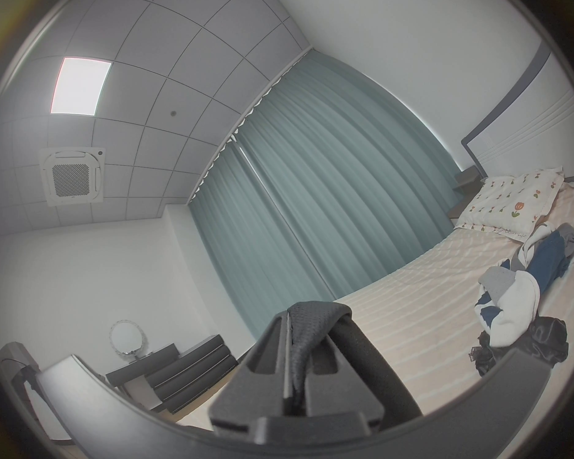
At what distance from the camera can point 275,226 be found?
6.207 feet

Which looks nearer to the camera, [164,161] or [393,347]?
[393,347]

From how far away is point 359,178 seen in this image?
1.379m

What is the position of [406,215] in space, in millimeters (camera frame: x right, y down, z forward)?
(1056, -122, 1199)

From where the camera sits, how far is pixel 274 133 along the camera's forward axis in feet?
5.821

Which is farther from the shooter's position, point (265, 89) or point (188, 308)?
point (188, 308)

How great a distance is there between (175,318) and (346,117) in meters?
3.415

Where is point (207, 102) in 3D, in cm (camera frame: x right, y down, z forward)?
(-97.5, -154.4, 149.8)

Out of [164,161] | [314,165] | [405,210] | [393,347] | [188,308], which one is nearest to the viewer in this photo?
[393,347]

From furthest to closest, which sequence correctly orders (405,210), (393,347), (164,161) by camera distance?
(164,161)
(405,210)
(393,347)

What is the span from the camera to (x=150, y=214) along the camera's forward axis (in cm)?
241.6

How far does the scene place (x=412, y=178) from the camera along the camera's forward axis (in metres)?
1.139

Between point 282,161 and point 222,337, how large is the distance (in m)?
2.548

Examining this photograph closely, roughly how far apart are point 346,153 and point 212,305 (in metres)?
2.685

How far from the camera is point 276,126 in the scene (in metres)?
1.753

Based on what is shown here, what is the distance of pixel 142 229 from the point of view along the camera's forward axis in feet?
7.390

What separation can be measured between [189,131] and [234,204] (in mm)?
1182

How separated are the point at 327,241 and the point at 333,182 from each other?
59.2 cm

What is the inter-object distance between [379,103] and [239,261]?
2584 mm

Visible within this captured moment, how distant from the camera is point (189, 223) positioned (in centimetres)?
267.9

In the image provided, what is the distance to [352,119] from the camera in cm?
132.6

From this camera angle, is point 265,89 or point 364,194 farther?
point 265,89

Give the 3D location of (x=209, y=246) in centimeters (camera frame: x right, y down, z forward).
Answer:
(-133.9, 29.5, 260.6)
